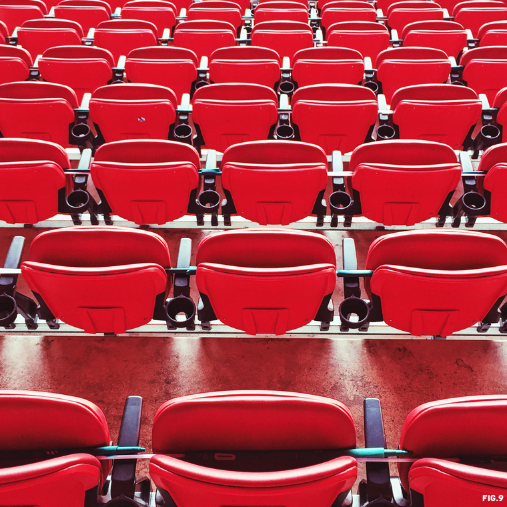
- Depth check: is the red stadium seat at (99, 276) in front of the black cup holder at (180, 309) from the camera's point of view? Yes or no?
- yes
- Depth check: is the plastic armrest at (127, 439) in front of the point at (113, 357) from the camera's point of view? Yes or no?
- yes
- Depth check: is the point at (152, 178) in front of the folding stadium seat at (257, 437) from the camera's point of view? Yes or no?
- no
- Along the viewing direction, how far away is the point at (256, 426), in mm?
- About 1524 mm.
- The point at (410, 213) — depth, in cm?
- The point at (410, 213) sits about 229.2 cm away.
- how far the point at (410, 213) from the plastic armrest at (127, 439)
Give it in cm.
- ~120.7 cm
